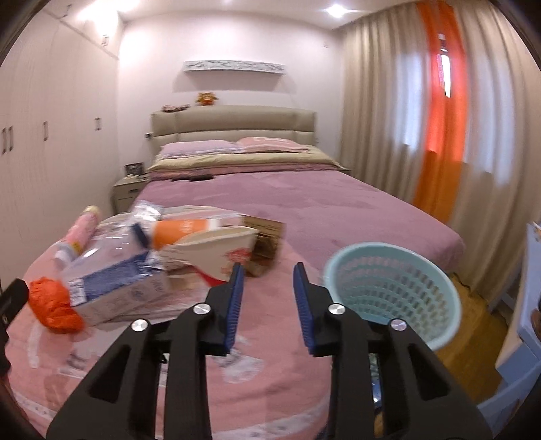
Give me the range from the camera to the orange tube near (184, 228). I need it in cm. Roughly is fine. 31 centimetres
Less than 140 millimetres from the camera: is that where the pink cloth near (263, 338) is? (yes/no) no
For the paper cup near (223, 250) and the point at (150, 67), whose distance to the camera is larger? the point at (150, 67)
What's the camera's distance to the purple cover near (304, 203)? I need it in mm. 1070 millimetres
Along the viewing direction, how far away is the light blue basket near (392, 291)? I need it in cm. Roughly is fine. 40 centimetres
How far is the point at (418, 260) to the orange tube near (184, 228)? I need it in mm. 455 millimetres
